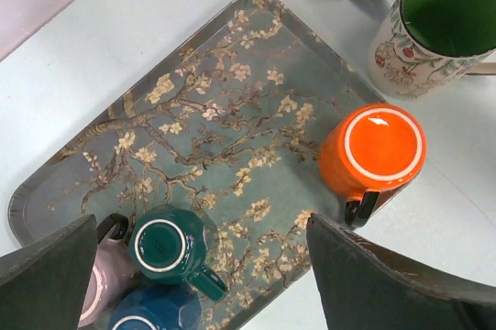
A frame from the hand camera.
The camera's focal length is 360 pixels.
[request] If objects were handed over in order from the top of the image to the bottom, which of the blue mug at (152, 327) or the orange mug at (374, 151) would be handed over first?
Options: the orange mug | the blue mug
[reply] the orange mug
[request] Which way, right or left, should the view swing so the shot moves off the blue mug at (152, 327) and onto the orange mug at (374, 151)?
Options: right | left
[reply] right
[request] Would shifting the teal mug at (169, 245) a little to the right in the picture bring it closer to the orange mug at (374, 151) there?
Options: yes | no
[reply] yes
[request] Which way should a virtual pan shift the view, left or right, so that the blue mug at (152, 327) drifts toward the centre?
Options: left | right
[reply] left
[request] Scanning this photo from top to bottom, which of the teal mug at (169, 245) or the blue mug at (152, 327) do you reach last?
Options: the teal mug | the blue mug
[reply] the blue mug
